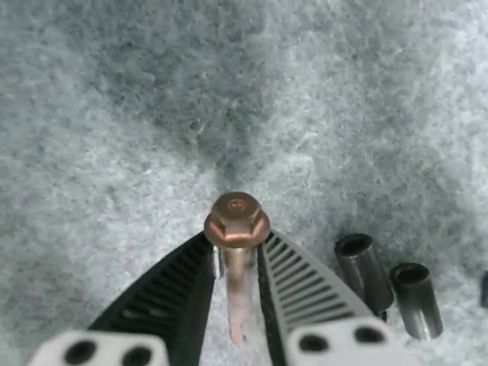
Q1. To make space for a caption beside the slim copper bolt @ (236, 223), away from the dark cylindrical metal sleeve @ (410, 277), should the image be padded on the right or left edge?
A1. left

Q2. In 'from the camera, the dark cylindrical metal sleeve @ (410, 277) is on the ___ of the slim copper bolt @ (236, 223)', which option is correct, left or right?
A2. right

Q3. Advising a photographer using on-camera flash on two matching objects: which risks being underexposed, the dark cylindrical metal sleeve @ (410, 277) or the slim copper bolt @ (236, 223)?
A3. the dark cylindrical metal sleeve

